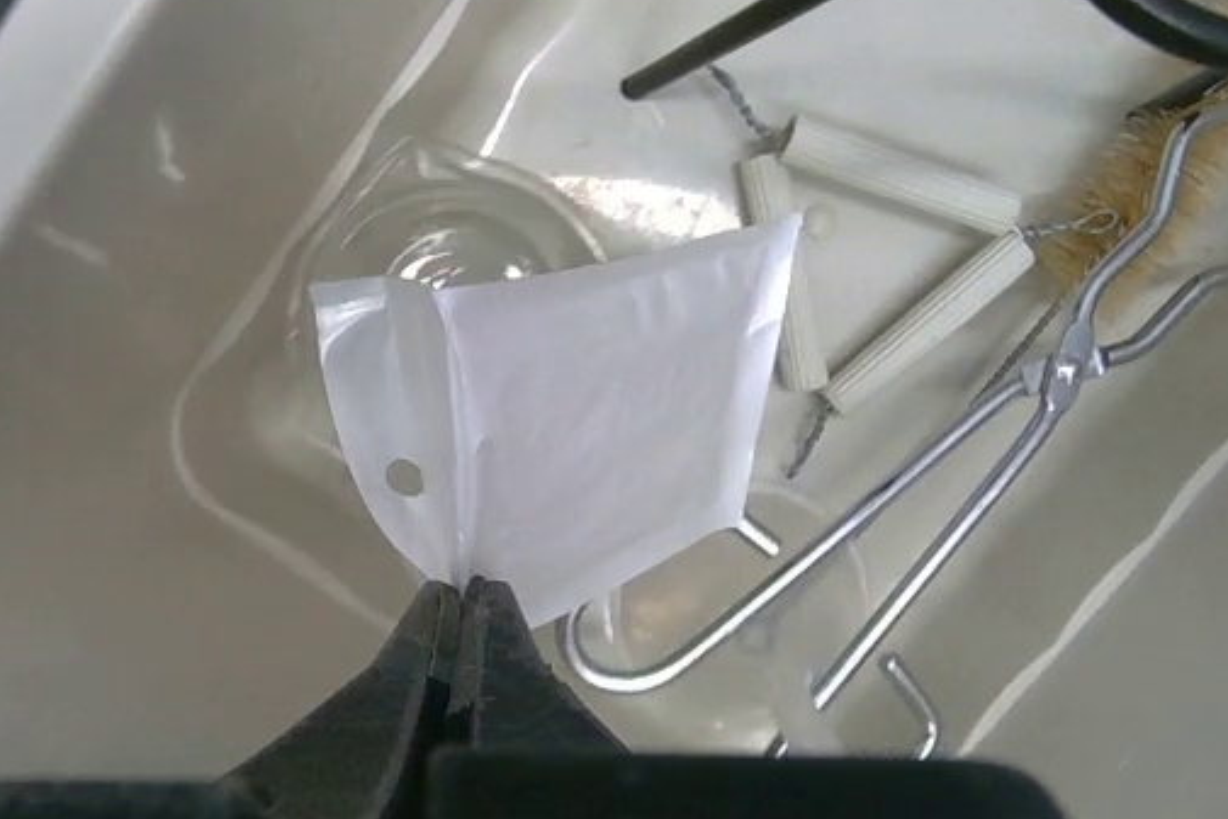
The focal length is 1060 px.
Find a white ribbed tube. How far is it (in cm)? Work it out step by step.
Location: (969, 287)
Edge pixels: (829, 403), (1025, 243)
Apparent span = sqrt((1025 - 829)**2 + (403 - 243)**2) = 253 px
True span ~ 5.8 cm
Depth = focal length * true span / apparent span = 1060 * 5.8 / 253 = 24.3 cm
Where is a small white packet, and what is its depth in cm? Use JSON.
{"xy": [548, 402], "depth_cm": 14.3}
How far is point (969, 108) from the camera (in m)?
0.242
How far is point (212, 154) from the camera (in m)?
0.140
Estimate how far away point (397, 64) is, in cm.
22.7
